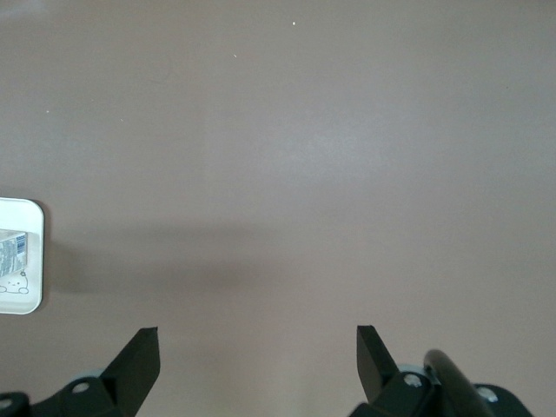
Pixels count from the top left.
Next, the distance between pixel (186,55) and pixel (438,293). Answer in centimeters. Reply in plain English.
Answer: The Euclidean distance from pixel (186,55) to pixel (438,293) measures 65.7cm.
Straight-line distance, pixel (187,380) to pixel (304,109), in centimeters? Reply in plain English.
Answer: Measured point to point, pixel (187,380) and pixel (304,109) are 57.1cm apart.
For this image, determine the depth of pixel (438,293). Answer in centimeters. Reply in plain English.
Answer: The depth of pixel (438,293) is 65.5cm.
What is the true 3D distance from pixel (506,178) to pixel (130,183), in centimeters? Reply in plain English.
Answer: The vector from pixel (506,178) to pixel (130,183) has a length of 71.2cm.
What's the distance to pixel (506,178) from the camera position, in centimeters? Reply in plain English.
Answer: Looking through the camera, pixel (506,178) is about 63.8cm away.
What's the depth to pixel (304,109), in centimeters? Reply in plain English.
Answer: Pixel (304,109) appears at a camera distance of 62.1cm.
